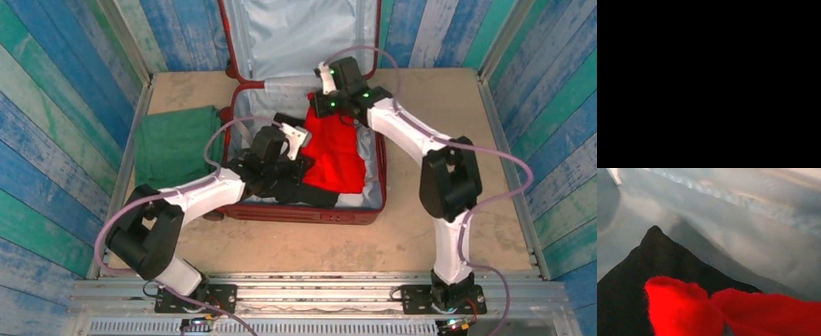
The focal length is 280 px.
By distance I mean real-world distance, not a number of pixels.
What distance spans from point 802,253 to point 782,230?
0.081 feet

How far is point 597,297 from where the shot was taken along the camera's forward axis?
0.22 meters

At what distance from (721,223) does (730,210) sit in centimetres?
2.5

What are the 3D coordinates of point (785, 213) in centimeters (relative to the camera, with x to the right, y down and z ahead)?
(5.1, -2.6, 18.6)

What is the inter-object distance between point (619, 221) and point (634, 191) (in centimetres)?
3.8

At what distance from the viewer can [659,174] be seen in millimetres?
235

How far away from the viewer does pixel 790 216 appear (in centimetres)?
18.6

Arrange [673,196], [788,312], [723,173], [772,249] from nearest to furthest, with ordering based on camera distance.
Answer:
[788,312], [723,173], [772,249], [673,196]

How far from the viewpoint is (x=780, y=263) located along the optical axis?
23.4 cm

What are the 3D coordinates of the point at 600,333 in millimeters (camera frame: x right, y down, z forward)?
(-83, 62, 209)

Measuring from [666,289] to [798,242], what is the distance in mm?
153

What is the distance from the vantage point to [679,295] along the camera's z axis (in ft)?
0.24

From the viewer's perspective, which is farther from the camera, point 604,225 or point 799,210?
point 604,225

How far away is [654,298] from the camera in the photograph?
0.245ft

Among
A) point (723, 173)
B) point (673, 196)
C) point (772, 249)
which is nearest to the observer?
point (723, 173)

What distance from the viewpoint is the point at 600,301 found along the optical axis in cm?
22.0

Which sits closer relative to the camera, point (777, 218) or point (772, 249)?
point (777, 218)

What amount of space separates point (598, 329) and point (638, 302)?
0.119ft

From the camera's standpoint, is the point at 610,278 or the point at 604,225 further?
the point at 604,225

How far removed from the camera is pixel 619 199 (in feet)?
0.99

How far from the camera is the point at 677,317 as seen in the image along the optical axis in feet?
0.23

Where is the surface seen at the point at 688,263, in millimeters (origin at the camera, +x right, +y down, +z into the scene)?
(-17, 9, 234)

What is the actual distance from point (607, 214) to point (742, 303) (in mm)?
205
